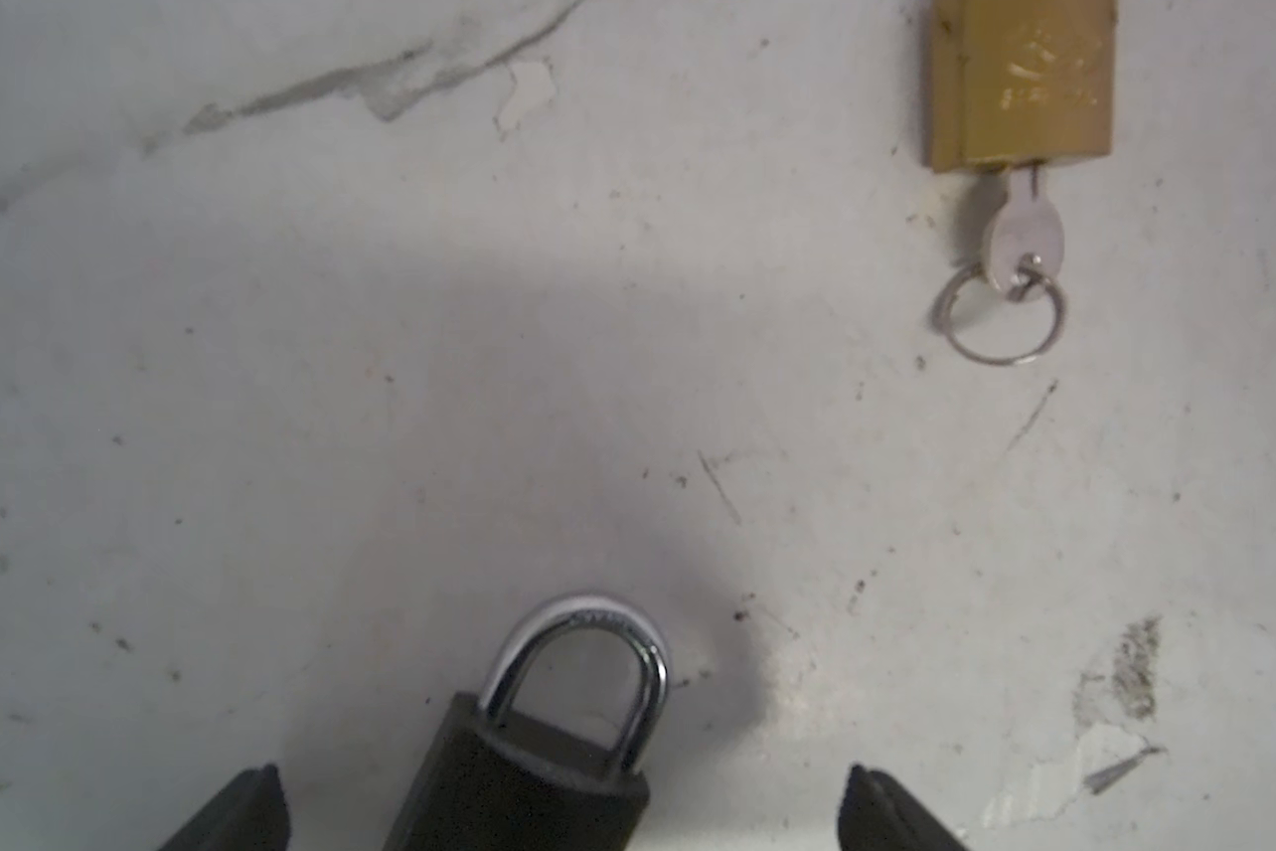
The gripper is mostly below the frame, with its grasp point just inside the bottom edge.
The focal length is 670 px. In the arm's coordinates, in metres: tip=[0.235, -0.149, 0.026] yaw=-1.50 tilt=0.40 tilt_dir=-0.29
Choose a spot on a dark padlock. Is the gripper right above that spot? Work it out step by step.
Dark padlock: at (524, 806)
Spot straight below the gripper: (563, 812)
Gap right in the picture ≈ -0.005 m
Gap up in the picture ≈ 0.001 m
Picture right, in the arm's axes = (cos(yaw), sin(yaw)) = (cos(-1.50), sin(-1.50)) = (0.071, -0.997)
Picture up, in the arm's axes = (-sin(yaw), cos(yaw)) = (0.997, 0.071)
Move = gap right × picture right + gap up × picture up = -0.005 × (0.071, -0.997) + 0.001 × (0.997, 0.071) = (0.001, 0.005) m
Goal = tip + move = (0.235, -0.149) + (0.001, 0.005) = (0.236, -0.144) m
Distance to move = √(0.001² + 0.005²) = 0.005 m
Lined up (within 0.02 m)? 0.005 < 0.02, so yes
